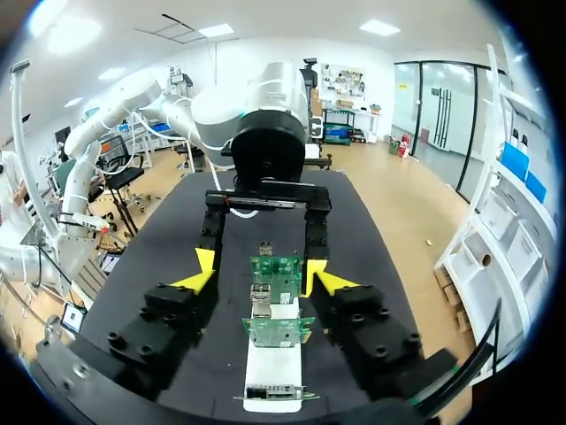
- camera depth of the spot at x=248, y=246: 41.7 centimeters
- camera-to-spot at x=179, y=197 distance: 60.1 centimeters
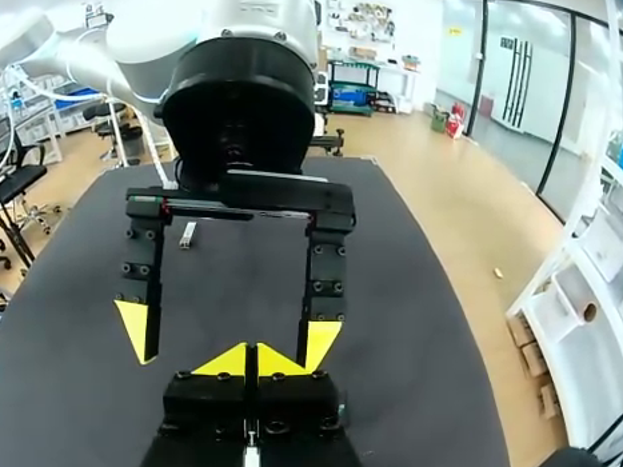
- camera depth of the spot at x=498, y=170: 271.8 centimeters
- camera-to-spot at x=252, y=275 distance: 35.2 centimeters
